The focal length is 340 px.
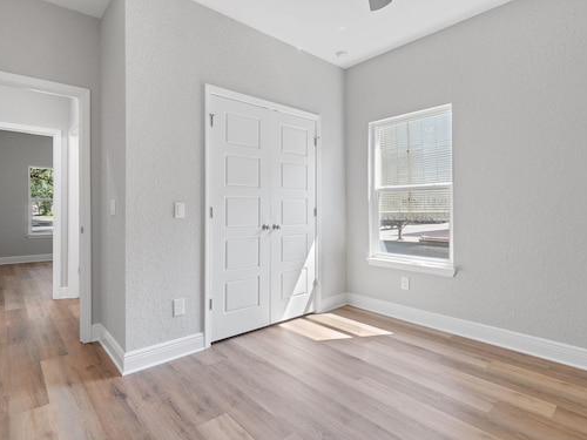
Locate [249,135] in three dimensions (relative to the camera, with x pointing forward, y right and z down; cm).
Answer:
(308, -40, -77)

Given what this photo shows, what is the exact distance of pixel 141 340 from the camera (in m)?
2.47

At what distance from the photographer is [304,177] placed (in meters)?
3.58

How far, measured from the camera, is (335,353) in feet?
8.94

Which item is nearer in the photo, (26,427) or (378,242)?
(26,427)

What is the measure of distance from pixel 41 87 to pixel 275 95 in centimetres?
194

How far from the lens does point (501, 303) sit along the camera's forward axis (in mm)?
2816

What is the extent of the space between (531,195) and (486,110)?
790mm

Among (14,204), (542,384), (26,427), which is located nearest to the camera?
(26,427)

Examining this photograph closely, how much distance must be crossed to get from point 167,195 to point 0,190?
6.89 meters

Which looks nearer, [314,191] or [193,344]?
[193,344]

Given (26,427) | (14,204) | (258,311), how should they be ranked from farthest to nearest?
(14,204), (258,311), (26,427)

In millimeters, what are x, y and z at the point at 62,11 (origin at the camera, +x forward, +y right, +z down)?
(2761, -1900, -1725)

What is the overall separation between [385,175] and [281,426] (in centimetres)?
268

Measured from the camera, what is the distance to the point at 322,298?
377cm

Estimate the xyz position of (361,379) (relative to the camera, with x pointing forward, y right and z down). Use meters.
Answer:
(2.31, 0.45, 1.07)

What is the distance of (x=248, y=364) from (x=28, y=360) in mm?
1654

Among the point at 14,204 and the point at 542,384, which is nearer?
the point at 542,384

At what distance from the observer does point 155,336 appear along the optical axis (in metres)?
2.54

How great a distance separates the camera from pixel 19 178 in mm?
7296

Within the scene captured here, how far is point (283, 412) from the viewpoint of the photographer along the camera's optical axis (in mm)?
1951

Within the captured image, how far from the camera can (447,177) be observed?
316 cm

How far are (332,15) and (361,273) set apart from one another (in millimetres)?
2617
